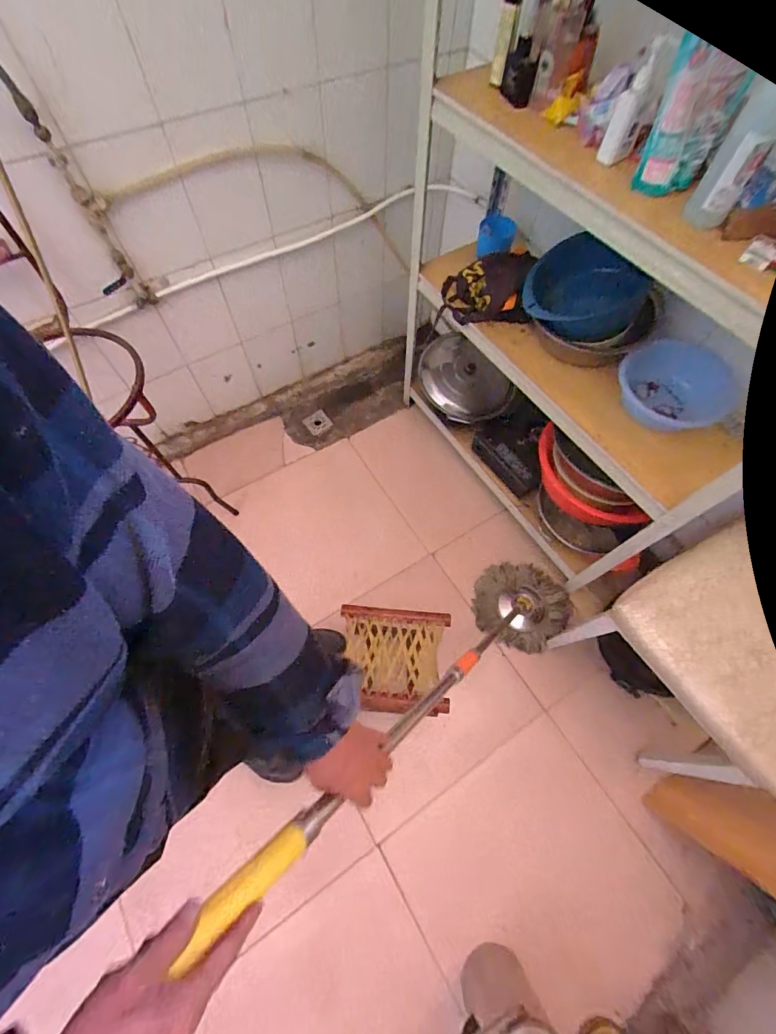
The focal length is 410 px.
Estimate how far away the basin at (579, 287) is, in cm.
91.6
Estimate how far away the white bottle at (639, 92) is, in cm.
66.8
